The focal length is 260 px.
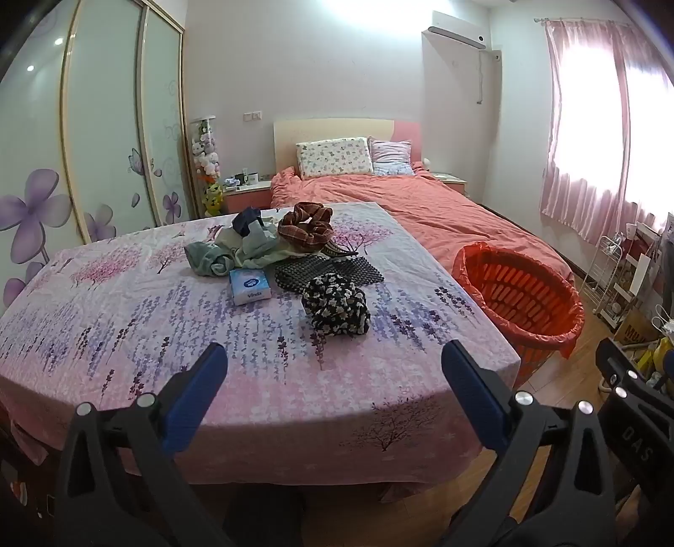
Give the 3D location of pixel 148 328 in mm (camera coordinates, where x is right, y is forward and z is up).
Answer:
(-257, 281, -73)

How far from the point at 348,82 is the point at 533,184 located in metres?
2.205

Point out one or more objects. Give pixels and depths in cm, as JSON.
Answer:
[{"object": "table", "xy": [126, 328], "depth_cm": 27.5}]

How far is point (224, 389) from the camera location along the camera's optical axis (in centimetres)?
21.9

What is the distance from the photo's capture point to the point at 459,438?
274mm

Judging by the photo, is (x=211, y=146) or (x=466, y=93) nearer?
(x=211, y=146)

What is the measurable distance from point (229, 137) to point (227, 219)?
77.23 inches

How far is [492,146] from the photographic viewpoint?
2.542 meters

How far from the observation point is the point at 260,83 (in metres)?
1.829

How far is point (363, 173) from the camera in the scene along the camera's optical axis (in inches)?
85.81

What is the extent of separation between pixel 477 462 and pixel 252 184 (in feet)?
8.111

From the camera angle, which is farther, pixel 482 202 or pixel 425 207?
pixel 482 202

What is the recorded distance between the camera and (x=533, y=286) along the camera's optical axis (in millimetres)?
449

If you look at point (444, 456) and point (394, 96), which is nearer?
point (444, 456)

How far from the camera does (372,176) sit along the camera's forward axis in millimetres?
2148

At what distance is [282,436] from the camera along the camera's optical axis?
0.653 ft

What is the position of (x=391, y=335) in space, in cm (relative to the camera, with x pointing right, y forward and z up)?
(6.2, 28.4, -6.9)

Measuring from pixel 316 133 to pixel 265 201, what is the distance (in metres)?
0.804
